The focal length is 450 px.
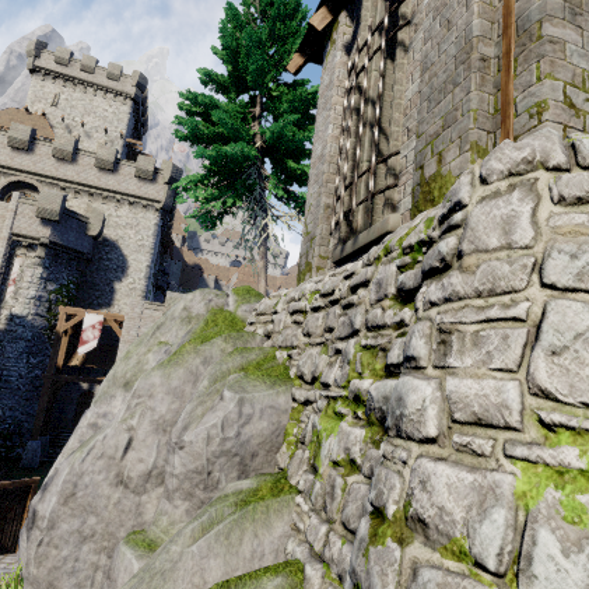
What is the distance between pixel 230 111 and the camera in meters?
14.3

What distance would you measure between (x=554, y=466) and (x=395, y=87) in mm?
5174

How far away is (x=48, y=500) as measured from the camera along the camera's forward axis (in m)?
5.68

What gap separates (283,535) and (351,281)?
8.36 ft

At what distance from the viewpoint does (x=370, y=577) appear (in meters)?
2.04

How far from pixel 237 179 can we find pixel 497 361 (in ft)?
43.5

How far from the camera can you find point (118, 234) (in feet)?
121

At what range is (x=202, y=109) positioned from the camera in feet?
46.9

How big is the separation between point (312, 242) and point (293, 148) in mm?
8255

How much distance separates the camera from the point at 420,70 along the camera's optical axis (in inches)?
190

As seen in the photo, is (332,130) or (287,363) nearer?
(287,363)

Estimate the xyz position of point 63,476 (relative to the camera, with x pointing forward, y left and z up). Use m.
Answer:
(5.78, 2.86, -2.27)

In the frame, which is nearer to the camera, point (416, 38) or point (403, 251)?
point (403, 251)

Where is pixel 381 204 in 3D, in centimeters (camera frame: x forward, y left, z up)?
(686, -136, 139)

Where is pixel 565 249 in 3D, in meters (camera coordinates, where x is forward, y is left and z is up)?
(2.07, -1.30, 0.21)

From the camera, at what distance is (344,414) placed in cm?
389

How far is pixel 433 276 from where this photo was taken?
2802 mm

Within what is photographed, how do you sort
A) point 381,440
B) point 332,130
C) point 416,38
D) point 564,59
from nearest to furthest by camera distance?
point 381,440 < point 564,59 < point 416,38 < point 332,130

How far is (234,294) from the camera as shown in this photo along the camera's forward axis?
11.1 metres

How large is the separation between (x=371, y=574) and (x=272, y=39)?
52.6ft

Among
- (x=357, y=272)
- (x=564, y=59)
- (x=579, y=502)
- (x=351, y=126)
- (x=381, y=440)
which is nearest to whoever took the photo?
(x=579, y=502)

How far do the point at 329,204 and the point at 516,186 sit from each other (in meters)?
5.20

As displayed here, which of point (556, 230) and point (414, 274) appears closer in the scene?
point (556, 230)
